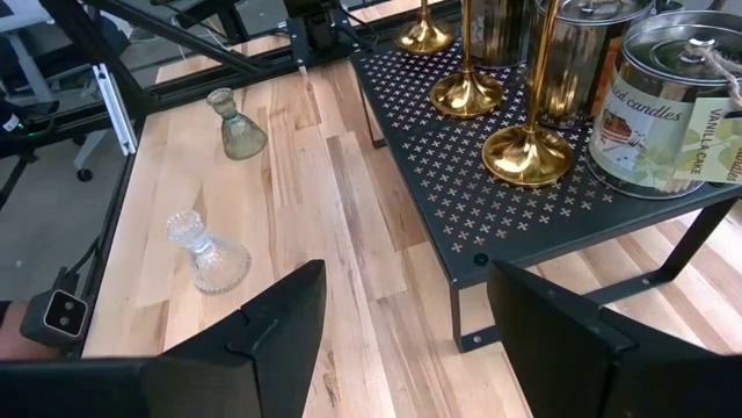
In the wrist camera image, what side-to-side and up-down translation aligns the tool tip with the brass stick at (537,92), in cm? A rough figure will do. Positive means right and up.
[+10, +4]
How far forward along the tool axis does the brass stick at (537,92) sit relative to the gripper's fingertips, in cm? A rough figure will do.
17
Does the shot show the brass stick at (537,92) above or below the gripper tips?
above
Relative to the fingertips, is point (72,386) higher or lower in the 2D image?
lower
